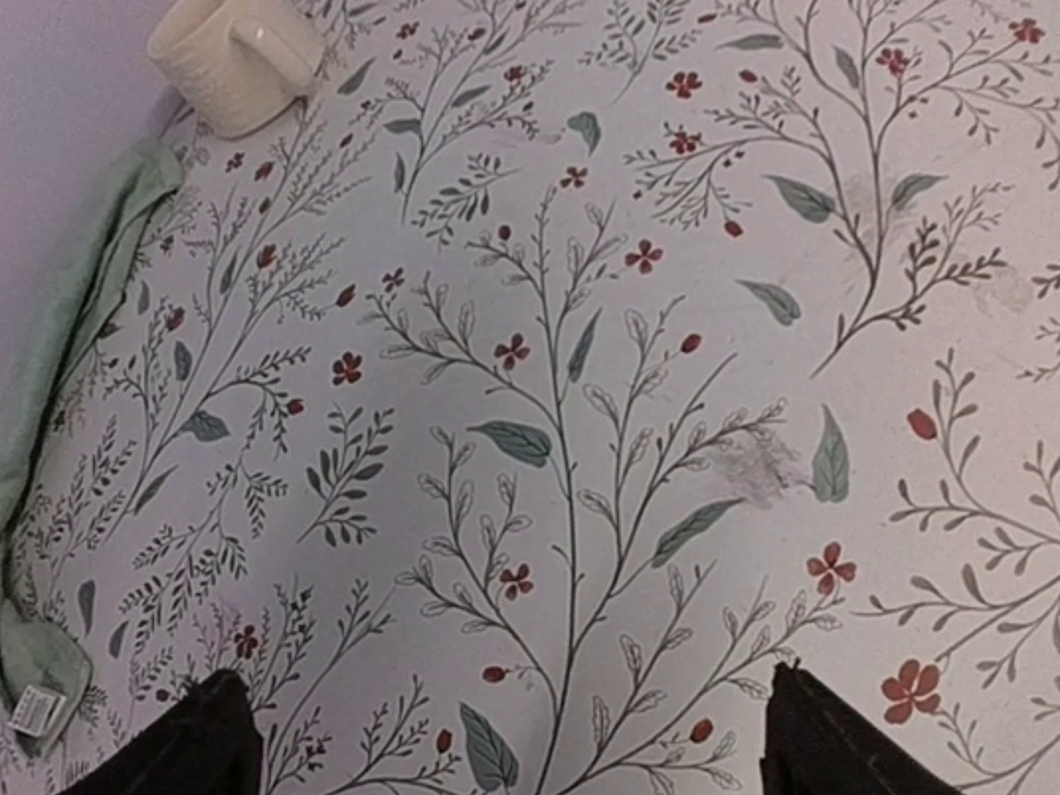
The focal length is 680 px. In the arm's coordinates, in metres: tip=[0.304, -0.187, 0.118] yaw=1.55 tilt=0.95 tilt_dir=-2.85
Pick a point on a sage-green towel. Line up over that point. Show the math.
Sage-green towel: pixel (14, 649)
Going straight down, the gripper lands at: (657, 687)
Offset right in the picture ≈ -0.351 m
Offset up in the picture ≈ -0.012 m (as if seen from straight overhead; perspective puts the point's pixel above the landing spot)
Picture right, in the arm's axes = (cos(yaw), sin(yaw)) = (cos(1.55), sin(1.55)) = (0.021, 1.000)
Picture up, in the arm's axes = (-sin(yaw), cos(yaw)) = (-1.000, 0.021)
Move = offset right * picture right + offset up * picture up = -0.351 * (0.021, 1.000) + (-0.012) * (-1.000, 0.021) = (0.005, -0.351) m
Target = tip + move = (0.304, -0.187) + (0.005, -0.351) = (0.309, -0.538) m
Length of the move = sqrt(0.005^2 + (-0.351)^2) = 0.351 m
Lined up to begin with (within 0.02 m)? 0.351 >= 0.02, so no
